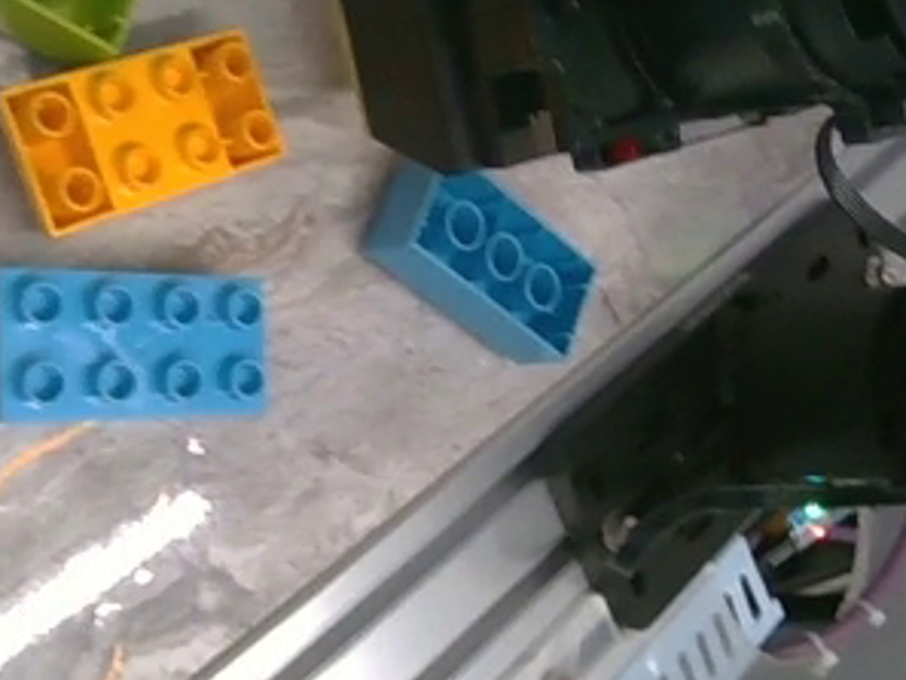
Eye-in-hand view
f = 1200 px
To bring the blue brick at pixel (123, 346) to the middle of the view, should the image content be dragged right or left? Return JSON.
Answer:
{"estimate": "right"}
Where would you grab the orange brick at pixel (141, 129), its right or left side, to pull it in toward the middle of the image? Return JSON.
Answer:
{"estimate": "right"}
